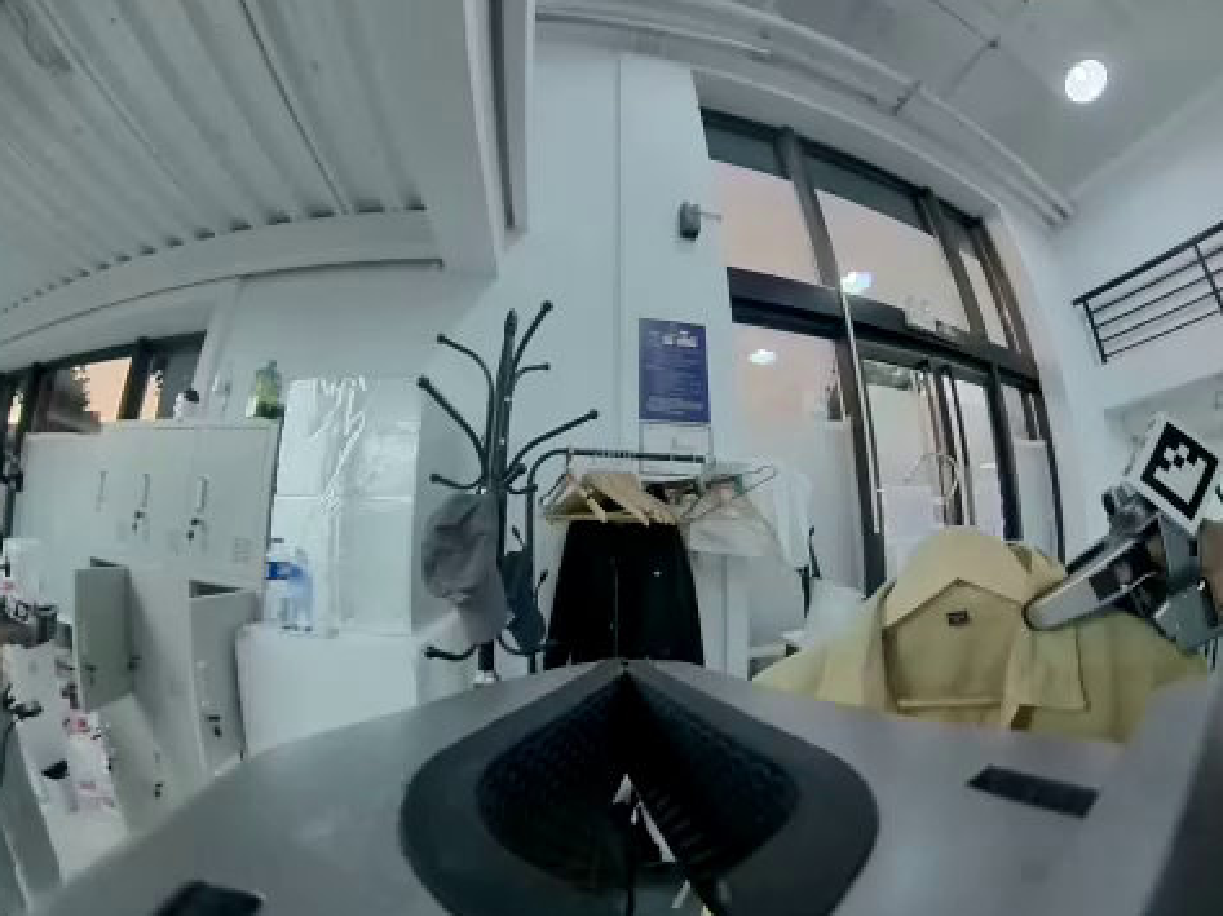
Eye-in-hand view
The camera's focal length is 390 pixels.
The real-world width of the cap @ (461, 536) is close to 13.2 centimetres.
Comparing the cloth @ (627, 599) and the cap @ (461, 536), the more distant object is the cloth.
